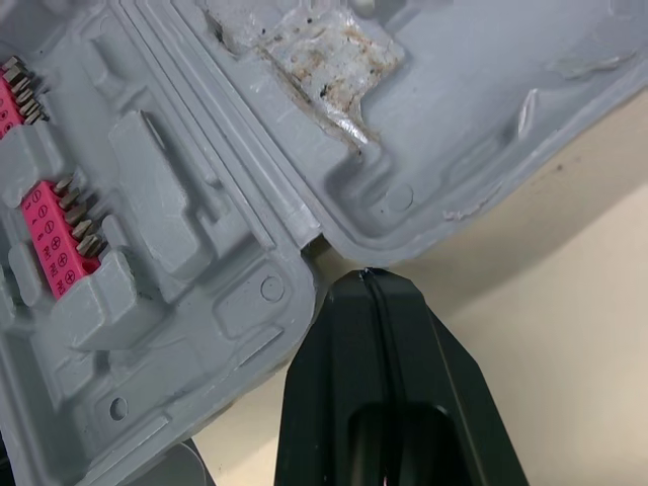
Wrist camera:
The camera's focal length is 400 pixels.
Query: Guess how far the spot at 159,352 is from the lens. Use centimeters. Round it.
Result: 13
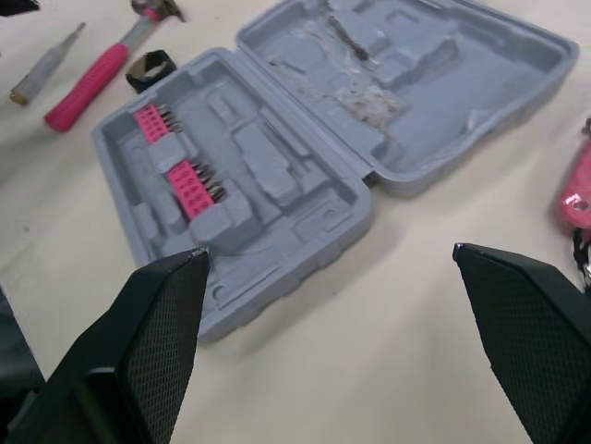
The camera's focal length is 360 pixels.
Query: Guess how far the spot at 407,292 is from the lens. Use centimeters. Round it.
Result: 16
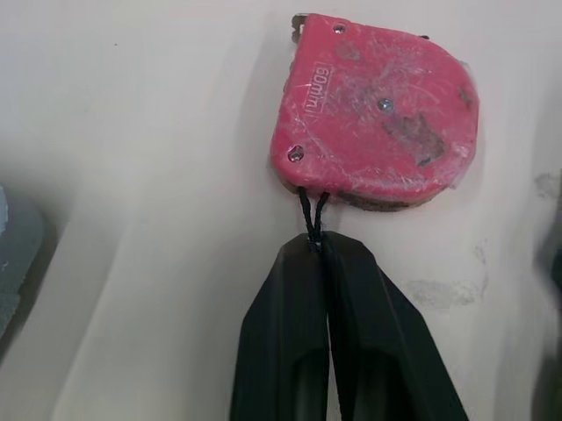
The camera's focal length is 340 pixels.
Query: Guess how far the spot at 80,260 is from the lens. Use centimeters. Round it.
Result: 10
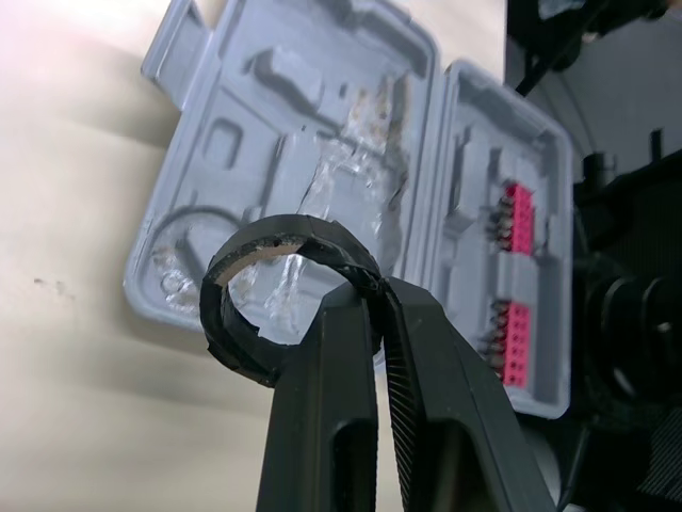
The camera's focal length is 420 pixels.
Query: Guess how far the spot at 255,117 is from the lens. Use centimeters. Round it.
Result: 19
